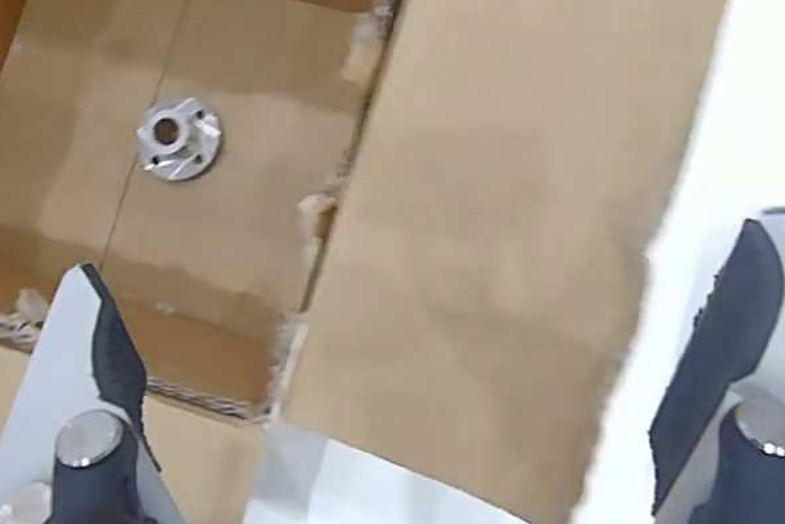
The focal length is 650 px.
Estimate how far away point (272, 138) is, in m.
0.422
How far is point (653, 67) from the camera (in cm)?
22.9
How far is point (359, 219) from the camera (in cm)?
25.2
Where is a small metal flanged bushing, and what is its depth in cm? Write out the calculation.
Location: (181, 132)
Edge pixels: (137, 151), (221, 130)
Apparent size = sqrt((221 - 137)^2 + (151 - 130)^2) = 87 px
Physical size ≈ 5.6 cm
Depth = focal length * physical size / apparent size = 650 * 5.6 / 87 = 41.8 cm
